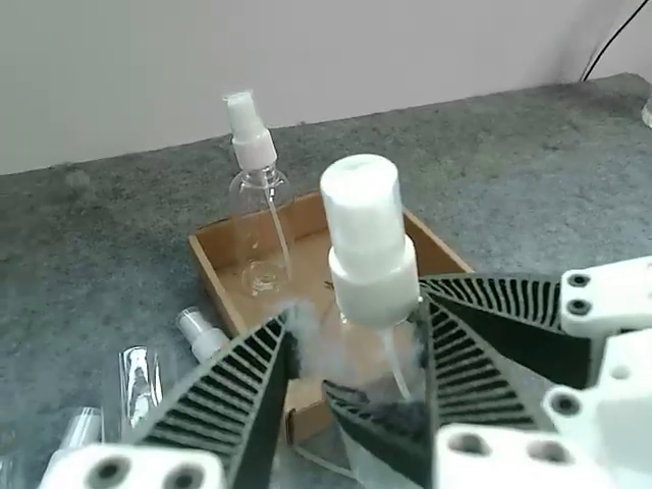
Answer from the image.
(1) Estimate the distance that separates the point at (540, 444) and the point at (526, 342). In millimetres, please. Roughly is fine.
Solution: Approximately 82 millimetres
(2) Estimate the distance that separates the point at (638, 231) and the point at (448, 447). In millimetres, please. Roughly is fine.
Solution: Approximately 478 millimetres
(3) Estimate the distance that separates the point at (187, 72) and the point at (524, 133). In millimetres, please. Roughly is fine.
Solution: Approximately 420 millimetres
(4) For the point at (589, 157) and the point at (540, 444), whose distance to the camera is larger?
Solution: The point at (589, 157)
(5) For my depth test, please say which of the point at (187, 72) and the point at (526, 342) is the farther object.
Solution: The point at (187, 72)
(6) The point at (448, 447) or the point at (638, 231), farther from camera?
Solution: The point at (638, 231)
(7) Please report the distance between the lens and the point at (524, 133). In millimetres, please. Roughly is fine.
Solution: Approximately 589 millimetres
